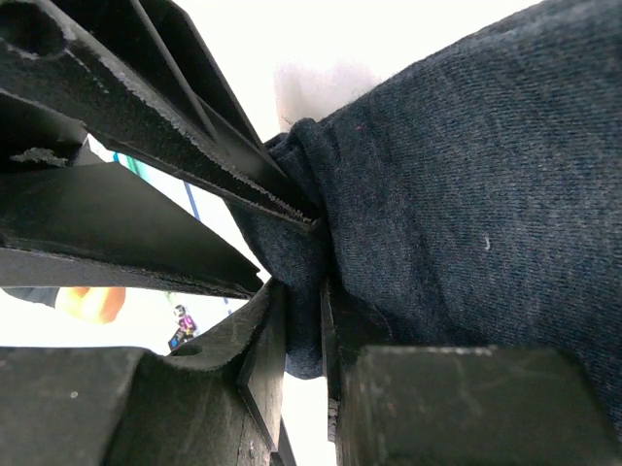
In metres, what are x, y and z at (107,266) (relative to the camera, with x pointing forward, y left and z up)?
(0.097, 0.054, -0.009)

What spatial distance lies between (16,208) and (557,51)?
118 mm

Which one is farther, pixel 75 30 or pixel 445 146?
pixel 445 146

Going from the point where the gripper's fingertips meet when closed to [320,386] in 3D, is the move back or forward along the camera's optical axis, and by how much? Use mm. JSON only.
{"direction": "forward", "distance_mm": 82}

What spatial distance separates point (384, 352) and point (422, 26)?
0.074m

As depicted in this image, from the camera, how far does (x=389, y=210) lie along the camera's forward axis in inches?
4.24

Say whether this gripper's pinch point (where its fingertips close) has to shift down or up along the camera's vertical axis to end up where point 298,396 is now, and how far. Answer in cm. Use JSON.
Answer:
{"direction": "down", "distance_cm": 10.6}

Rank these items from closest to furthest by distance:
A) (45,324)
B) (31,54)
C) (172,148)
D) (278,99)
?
(31,54)
(172,148)
(278,99)
(45,324)

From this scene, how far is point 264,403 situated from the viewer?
0.096 m

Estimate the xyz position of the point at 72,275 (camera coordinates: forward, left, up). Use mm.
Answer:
(96, 62, -11)

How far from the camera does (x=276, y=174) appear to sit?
110 millimetres

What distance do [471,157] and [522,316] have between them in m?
0.036

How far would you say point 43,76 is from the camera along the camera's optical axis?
0.065 meters

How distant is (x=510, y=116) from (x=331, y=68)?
5.8cm

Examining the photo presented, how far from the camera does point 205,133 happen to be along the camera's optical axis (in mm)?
95

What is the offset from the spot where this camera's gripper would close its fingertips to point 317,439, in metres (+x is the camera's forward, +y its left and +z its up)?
(0.139, -0.004, -0.140)

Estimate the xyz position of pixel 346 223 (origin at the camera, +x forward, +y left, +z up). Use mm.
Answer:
(120, -9, 2)

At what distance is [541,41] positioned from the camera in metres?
0.065

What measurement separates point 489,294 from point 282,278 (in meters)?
0.066

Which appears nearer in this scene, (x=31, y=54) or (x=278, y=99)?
(x=31, y=54)

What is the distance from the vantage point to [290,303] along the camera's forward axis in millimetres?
130

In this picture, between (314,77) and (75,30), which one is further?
(314,77)

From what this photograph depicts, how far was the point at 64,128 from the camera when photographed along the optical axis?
0.120 m

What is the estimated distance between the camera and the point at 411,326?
109 mm

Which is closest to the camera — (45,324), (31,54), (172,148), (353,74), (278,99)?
(31,54)

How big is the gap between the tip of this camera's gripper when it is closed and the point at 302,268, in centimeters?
2.3

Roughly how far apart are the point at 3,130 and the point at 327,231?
0.314 feet
